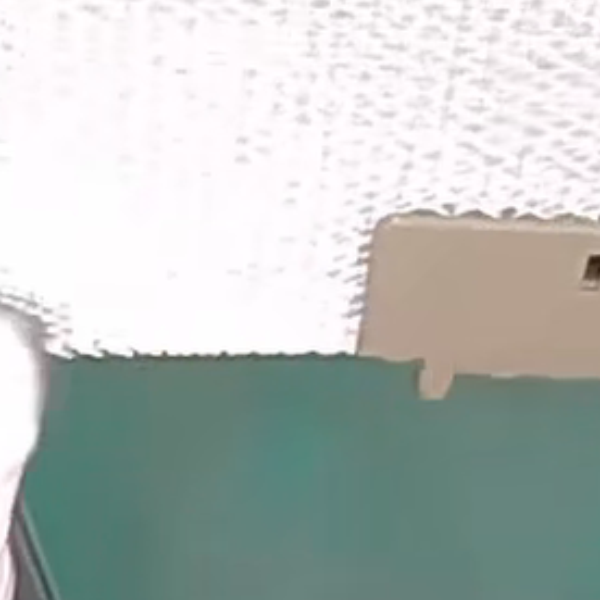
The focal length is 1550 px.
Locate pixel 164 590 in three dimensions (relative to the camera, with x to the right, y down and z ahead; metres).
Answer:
(-0.054, 0.117, 0.625)

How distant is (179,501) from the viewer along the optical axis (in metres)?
0.628

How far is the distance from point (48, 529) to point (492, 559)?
18.4 centimetres

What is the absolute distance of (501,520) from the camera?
65.2cm

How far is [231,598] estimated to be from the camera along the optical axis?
62.9cm

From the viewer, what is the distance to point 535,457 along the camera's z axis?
0.662 meters

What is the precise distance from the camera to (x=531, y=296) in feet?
0.996

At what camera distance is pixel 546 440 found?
664 mm

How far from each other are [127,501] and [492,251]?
1.173ft

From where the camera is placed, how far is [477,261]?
0.295m

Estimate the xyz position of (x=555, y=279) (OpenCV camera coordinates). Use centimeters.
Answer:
(5.0, -0.4, 29.9)

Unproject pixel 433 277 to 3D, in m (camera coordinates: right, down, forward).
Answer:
(0.026, -0.004, 0.298)

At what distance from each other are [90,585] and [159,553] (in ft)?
0.099

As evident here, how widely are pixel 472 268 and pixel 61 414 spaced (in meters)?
0.351

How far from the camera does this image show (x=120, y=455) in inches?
24.55

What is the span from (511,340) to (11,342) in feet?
0.327

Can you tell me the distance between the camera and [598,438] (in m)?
0.668

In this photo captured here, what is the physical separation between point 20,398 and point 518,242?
0.328 ft
